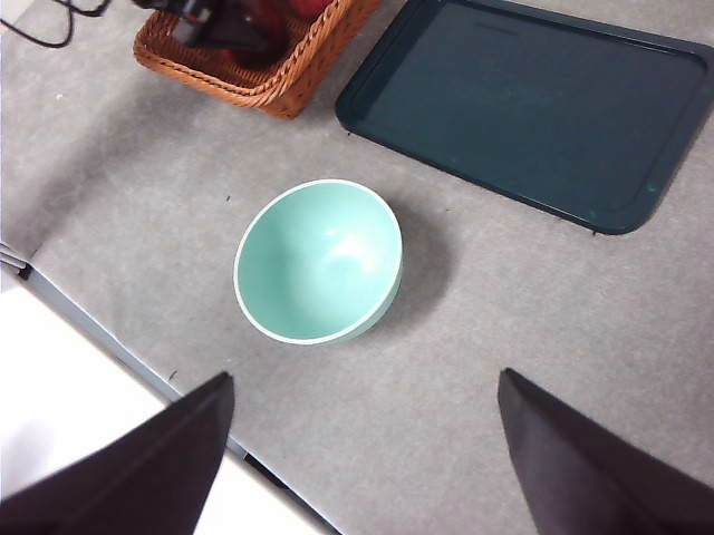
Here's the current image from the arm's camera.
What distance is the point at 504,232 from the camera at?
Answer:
14 inches.
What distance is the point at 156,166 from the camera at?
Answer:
19 inches.
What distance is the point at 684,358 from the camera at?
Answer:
12 inches.
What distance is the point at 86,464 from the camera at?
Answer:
3 inches.
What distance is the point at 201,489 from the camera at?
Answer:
4 inches.
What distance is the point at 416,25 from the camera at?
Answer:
18 inches.
